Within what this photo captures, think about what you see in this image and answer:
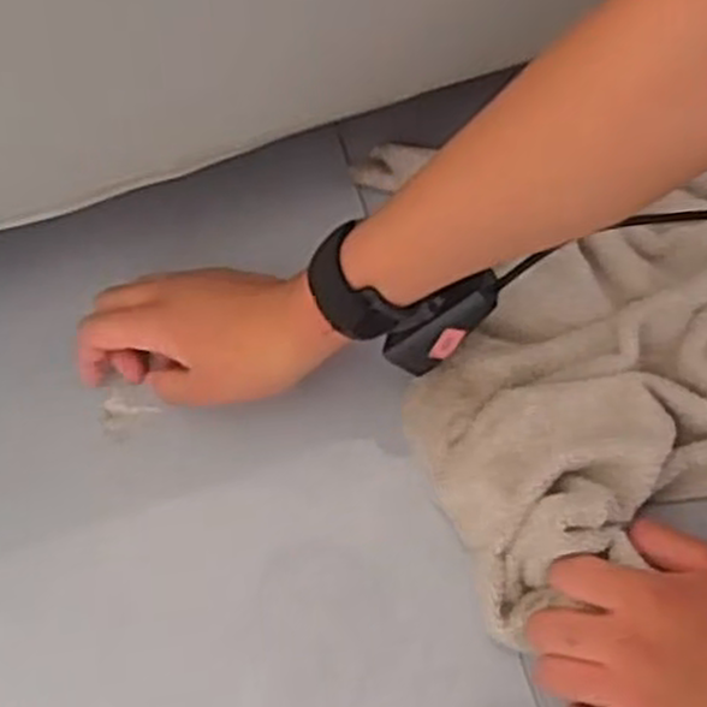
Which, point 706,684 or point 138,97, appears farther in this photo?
point 138,97

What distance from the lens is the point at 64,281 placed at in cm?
62.6

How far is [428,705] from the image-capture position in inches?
19.86

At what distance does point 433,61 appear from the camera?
1.729 ft

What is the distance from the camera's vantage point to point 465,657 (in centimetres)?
50.7

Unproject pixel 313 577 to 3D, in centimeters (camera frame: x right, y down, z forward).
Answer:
(-2.1, 12.4, 53.3)

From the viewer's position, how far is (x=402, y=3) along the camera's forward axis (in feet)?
1.634

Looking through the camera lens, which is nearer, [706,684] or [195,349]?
[706,684]

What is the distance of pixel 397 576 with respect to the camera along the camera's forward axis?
0.525 metres

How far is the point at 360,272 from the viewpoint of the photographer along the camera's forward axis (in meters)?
0.471

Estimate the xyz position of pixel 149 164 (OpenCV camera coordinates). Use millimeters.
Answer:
(-108, -102, 538)

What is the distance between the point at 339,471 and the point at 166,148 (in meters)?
0.200

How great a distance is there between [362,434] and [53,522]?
0.184m

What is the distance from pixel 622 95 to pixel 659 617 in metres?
0.247

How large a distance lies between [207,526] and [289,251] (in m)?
0.188

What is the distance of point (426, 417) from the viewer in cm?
53.8

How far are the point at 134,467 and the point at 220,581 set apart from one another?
8.7 centimetres

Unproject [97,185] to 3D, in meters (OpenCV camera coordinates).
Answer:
(-0.136, -0.090, 0.540)

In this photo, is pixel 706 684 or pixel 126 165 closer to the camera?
pixel 706 684

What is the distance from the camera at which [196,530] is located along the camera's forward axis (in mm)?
556

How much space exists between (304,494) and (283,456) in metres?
0.026
